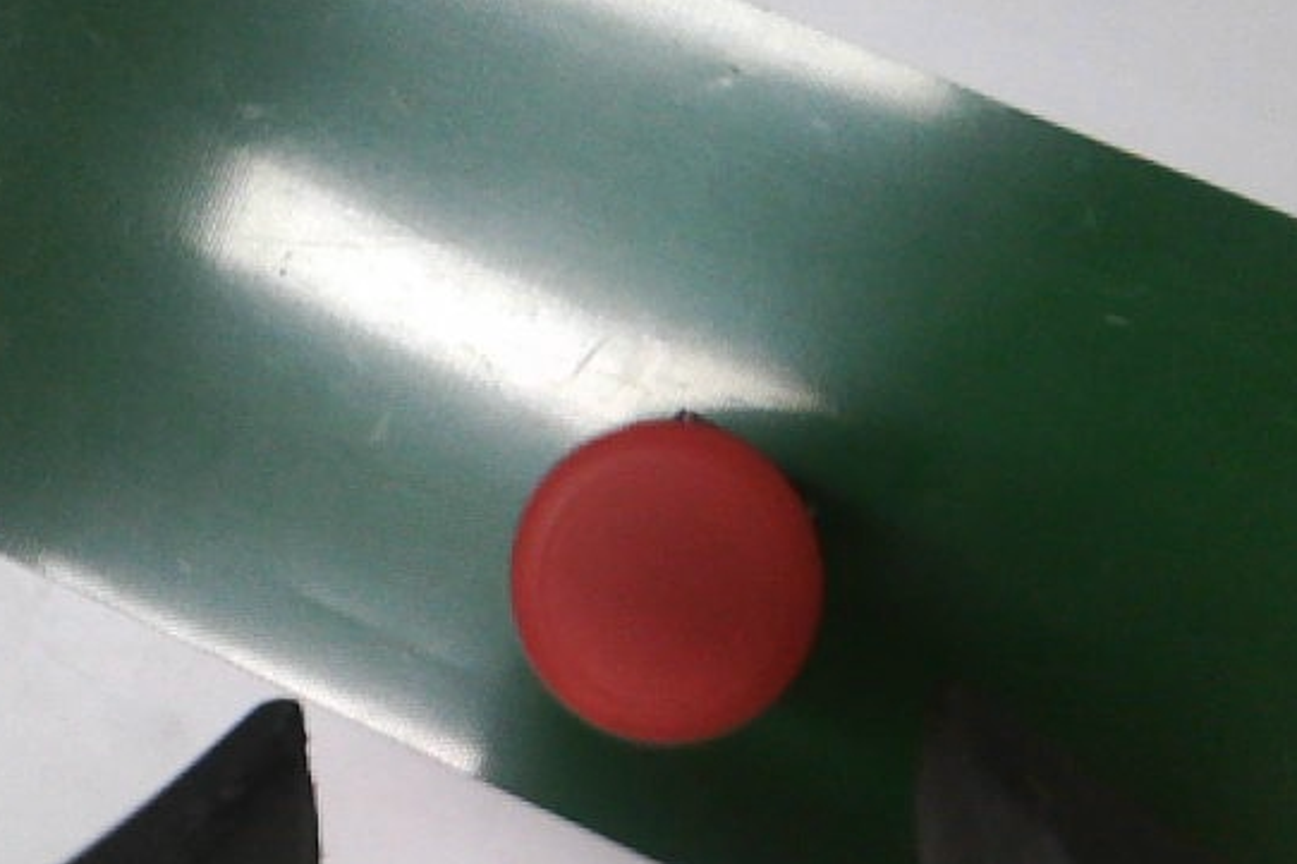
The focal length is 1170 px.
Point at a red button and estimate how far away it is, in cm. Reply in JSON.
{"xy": [668, 573], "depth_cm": 13.6}
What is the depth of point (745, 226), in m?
0.209
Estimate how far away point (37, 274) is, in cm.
22.2
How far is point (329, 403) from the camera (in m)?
0.217
